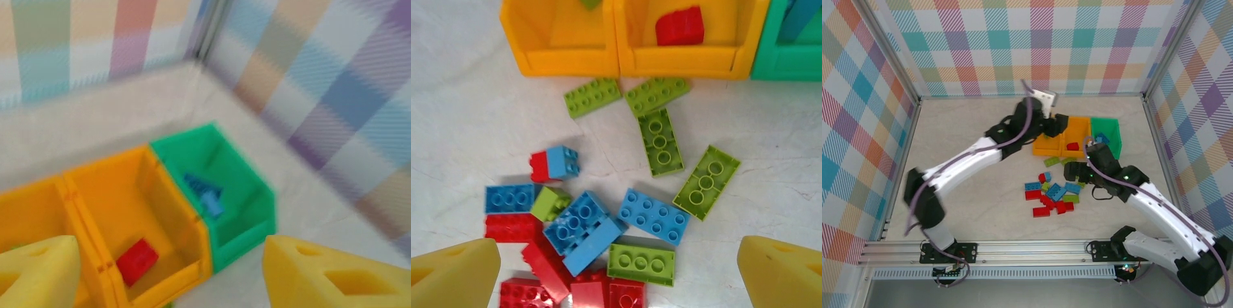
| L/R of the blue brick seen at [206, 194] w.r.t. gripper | Right. |
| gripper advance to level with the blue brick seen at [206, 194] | 10.6 in. |
